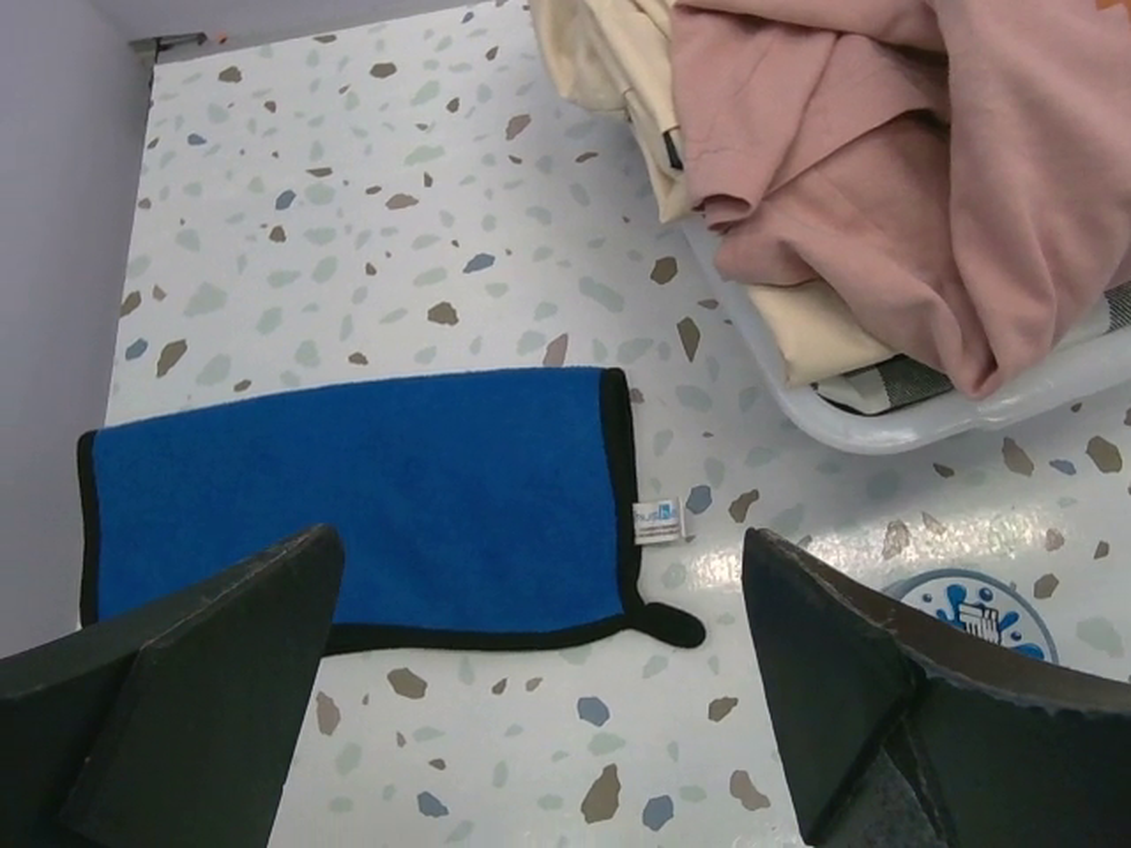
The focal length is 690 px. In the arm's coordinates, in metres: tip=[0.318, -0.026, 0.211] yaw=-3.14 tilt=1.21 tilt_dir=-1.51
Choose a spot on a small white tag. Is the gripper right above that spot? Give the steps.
Small white tag: pixel (658, 522)
Where the gripper would land: (614, 623)
Error right in the picture ≈ 0.023 m
Error up in the picture ≈ 0.047 m
Picture right, in the arm's axes = (cos(yaw), sin(yaw)) = (cos(-3.14), sin(-3.14)) = (-1.000, -0.002)
Picture up, in the arm's axes = (-sin(yaw), cos(yaw)) = (0.002, -1.000)
Move = error right × picture right + error up × picture up = 0.023 × (-1.000, -0.002) + 0.047 × (0.002, -1.000) = (-0.023, -0.047) m
Target = tip + move = (0.318, -0.026) + (-0.023, -0.047) = (0.295, -0.073) m
Length of the move = √((-0.023)² + (-0.047)²) = 0.052 m
Lined up (within 0.02 m)? 0.052 ≥ 0.02, so no
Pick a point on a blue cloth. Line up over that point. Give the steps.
Blue cloth: pixel (465, 486)
Where the gripper would land: (614, 623)
Error right in the picture ≈ -0.076 m
Error up in the picture ≈ 0.069 m
Picture right, in the arm's axes = (cos(yaw), sin(yaw)) = (cos(-3.14), sin(-3.14)) = (-1.000, -0.002)
Picture up, in the arm's axes = (-sin(yaw), cos(yaw)) = (0.002, -1.000)
Move = error right × picture right + error up × picture up = -0.076 × (-1.000, -0.002) + 0.069 × (0.002, -1.000) = (0.076, -0.069) m
Target = tip + move = (0.318, -0.026) + (0.076, -0.069) = (0.394, -0.095) m
Length of the move = √(0.076² + (-0.069)²) = 0.103 m
Lined up before moving (within 0.02 m)? 0.103 ≥ 0.02, so no
